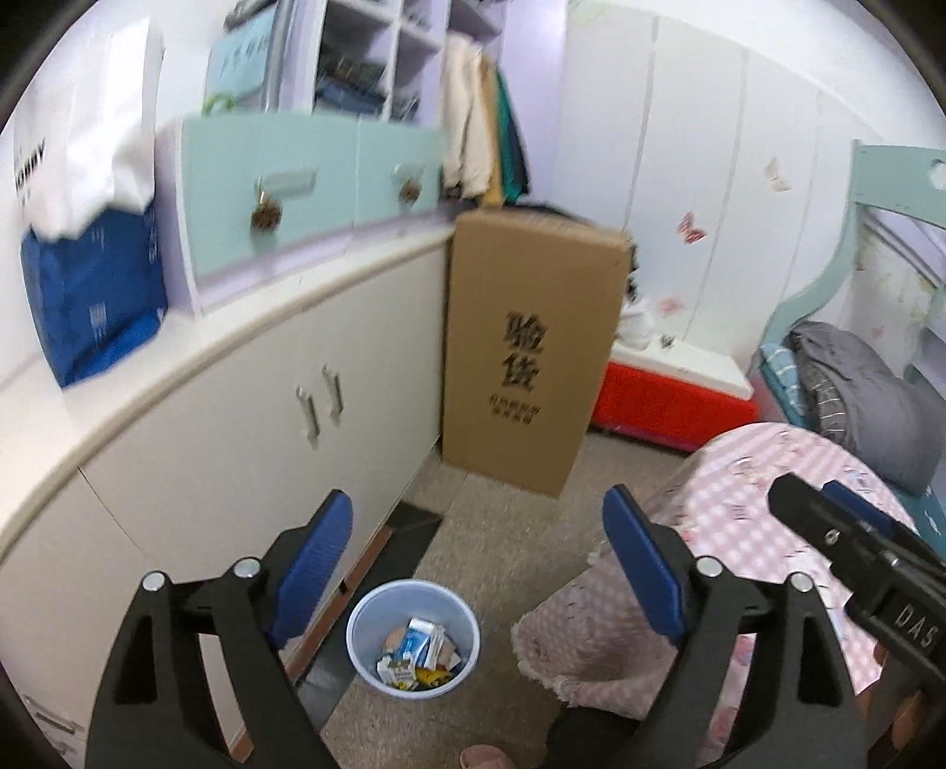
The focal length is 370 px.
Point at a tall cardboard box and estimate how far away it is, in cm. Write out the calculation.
Position in the image: (533, 355)
Edges: (444, 336), (606, 366)
Size in the image = sqrt((606 - 444)^2 + (366 - 336)^2) = 165 px
Actual size: about 44.9 cm
Distance from the camera = focal length * actual size / size in the image = 370 * 44.9 / 165 = 100.7 cm
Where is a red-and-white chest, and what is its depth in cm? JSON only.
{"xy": [668, 391], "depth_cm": 123.3}
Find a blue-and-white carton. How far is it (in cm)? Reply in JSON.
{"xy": [417, 637], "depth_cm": 69.7}
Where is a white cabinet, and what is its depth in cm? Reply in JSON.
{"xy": [249, 426], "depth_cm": 43.2}
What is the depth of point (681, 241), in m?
1.230
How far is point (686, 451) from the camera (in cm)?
141.2
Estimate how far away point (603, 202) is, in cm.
126.8
